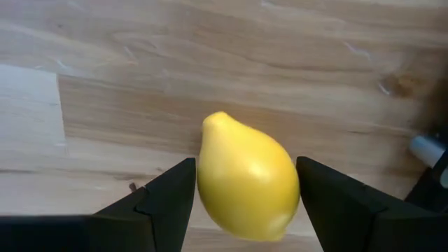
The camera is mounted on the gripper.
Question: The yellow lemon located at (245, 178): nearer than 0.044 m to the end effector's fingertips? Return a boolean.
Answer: true

